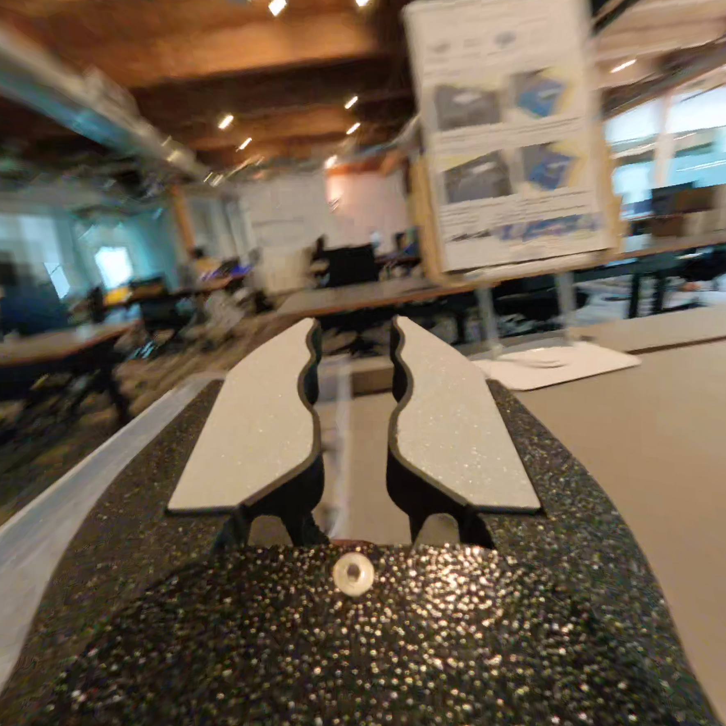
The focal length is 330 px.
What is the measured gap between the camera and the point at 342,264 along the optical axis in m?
2.91

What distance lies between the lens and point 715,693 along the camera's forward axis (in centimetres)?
17.5

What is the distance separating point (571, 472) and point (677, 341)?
0.71 m

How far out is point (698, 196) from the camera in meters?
2.11

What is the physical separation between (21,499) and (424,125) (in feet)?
8.05

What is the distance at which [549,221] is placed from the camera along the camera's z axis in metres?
0.55

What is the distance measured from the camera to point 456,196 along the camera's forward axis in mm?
543

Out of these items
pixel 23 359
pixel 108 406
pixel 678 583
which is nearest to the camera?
pixel 678 583

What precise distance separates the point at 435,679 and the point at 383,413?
439mm

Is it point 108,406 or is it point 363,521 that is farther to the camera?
point 108,406

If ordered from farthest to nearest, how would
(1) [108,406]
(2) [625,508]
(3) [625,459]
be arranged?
1. (1) [108,406]
2. (3) [625,459]
3. (2) [625,508]

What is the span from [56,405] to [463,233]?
3.55 meters

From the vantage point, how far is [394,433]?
0.08m

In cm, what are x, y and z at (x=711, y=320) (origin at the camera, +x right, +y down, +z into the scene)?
(67.1, -8.5, 64.5)

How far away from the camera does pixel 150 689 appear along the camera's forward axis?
0.131 ft

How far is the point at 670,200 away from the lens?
7.535ft

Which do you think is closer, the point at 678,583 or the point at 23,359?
the point at 678,583

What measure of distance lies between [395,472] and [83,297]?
3.99m

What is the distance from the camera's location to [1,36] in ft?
7.24

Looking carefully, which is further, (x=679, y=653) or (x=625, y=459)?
(x=625, y=459)

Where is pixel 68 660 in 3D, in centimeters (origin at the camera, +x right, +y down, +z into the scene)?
(-3.9, 3.9, 4.5)

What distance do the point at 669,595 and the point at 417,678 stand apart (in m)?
0.28

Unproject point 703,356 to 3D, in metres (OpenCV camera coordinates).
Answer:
(0.521, -0.012, 0.515)
